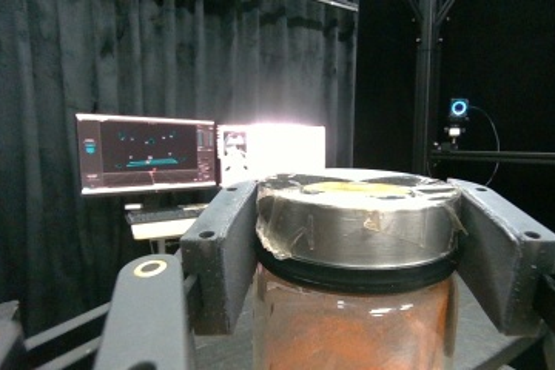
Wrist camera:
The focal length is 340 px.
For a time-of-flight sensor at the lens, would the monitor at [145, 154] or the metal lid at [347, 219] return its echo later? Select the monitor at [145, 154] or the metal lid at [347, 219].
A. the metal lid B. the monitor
B.
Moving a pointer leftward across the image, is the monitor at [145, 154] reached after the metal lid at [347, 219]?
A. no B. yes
B.
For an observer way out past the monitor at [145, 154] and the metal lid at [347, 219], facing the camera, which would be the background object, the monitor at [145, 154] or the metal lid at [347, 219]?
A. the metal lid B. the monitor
A.
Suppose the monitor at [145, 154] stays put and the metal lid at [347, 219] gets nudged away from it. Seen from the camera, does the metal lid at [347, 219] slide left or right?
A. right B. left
A.
